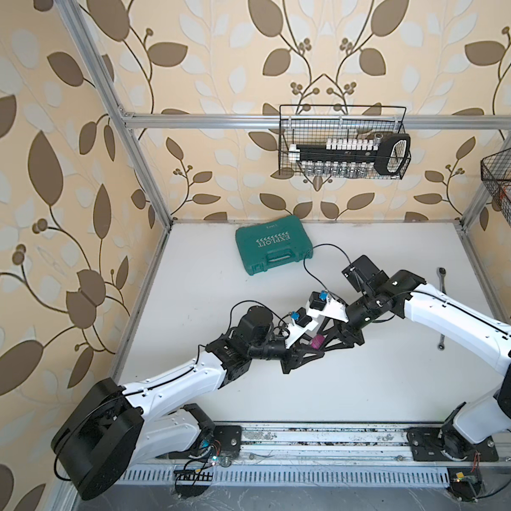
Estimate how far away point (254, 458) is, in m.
0.727
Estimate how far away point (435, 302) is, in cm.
53.6
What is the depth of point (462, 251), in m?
1.142
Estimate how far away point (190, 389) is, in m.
0.518
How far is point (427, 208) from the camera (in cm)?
120.9
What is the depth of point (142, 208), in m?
1.118
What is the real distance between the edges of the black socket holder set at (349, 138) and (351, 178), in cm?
11.5
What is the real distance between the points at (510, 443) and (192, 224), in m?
1.173
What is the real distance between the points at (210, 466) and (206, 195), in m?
0.854
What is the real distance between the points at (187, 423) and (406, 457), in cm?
50.3
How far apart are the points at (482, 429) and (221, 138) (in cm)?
100.0
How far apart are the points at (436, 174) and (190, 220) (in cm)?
94.2
